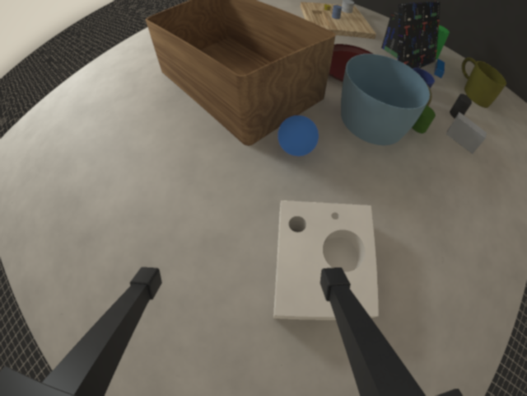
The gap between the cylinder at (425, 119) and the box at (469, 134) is 42 mm.
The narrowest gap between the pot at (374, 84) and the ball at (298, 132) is 62 mm.
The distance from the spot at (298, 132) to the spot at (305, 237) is 137 mm.
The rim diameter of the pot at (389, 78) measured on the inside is 131 mm.
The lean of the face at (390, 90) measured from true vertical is 8 deg.
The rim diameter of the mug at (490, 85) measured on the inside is 80 mm.
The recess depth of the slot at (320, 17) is 11 mm.
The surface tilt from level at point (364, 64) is 88 deg.
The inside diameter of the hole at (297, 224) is 19 mm.
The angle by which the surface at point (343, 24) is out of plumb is 90 deg.
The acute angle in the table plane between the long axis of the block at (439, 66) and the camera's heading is 32 deg.
